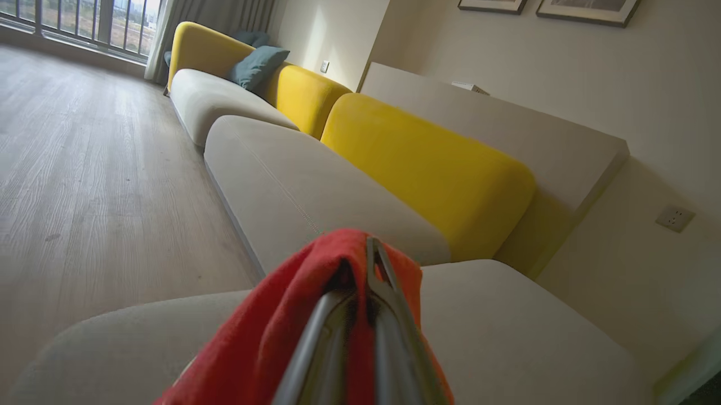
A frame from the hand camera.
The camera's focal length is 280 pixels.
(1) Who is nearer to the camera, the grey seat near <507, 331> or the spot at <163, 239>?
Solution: The grey seat near <507, 331> is nearer the lens.
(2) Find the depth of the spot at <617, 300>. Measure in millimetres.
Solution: Maybe 1041 millimetres.
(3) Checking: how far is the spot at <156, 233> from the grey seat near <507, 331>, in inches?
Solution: I'd say 40.6 inches.
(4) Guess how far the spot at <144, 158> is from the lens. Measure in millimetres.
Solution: About 1293 millimetres from the camera.
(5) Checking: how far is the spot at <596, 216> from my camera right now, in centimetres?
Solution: About 110.9 centimetres from the camera.
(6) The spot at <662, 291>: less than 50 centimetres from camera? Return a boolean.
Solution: false
